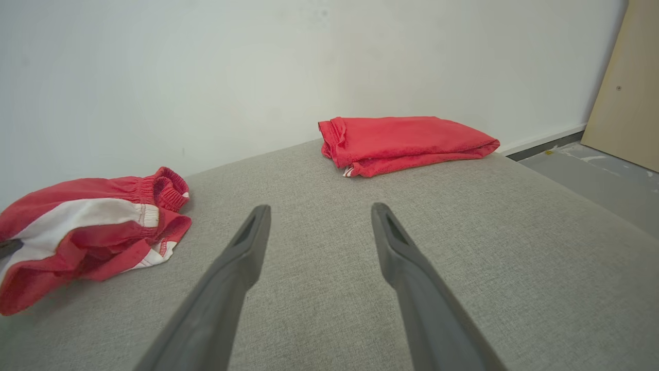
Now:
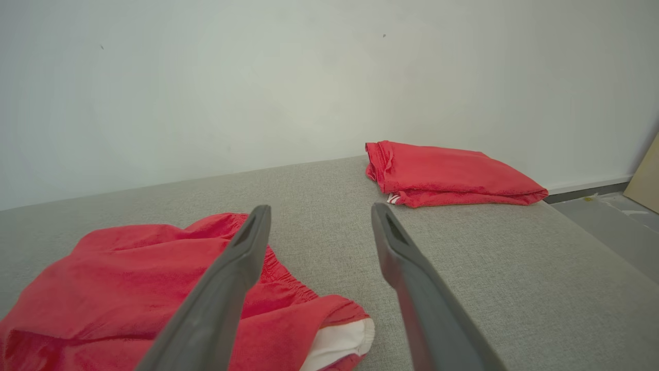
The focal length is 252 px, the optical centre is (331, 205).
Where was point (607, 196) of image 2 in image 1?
[566, 147]
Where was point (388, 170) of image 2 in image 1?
[341, 144]
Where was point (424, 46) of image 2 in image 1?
[366, 19]
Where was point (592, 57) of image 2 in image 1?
[532, 12]
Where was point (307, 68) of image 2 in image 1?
[249, 56]
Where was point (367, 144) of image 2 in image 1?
[320, 123]
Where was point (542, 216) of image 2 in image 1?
[496, 166]
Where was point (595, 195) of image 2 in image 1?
[555, 147]
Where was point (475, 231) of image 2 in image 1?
[431, 189]
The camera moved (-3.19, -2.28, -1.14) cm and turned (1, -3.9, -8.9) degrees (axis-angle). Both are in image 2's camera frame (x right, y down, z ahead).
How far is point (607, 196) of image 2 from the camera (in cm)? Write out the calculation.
Match in image 1: (566, 147)
Lens distortion: too large to triangulate
Depth ~ 81.7 cm
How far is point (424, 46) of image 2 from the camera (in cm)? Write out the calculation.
Match in image 1: (366, 19)
Lens distortion: small
With the camera's turn undone = (366, 19) rotated by (-1, 3.9, 8.9) degrees = (411, 32)
Disparity in y = 32 - 46 = -14 px
Pixels from centre = 32 - 205 = -173 px
Depth = (focal length * move down - pixels from centre * move ahead) / disparity = (252 * (-2.28) - (-173) * (-1.14)) / (-14) = (-574.56 - 197.22) / (-14) = -771.78 / (-14) = 55.1 cm
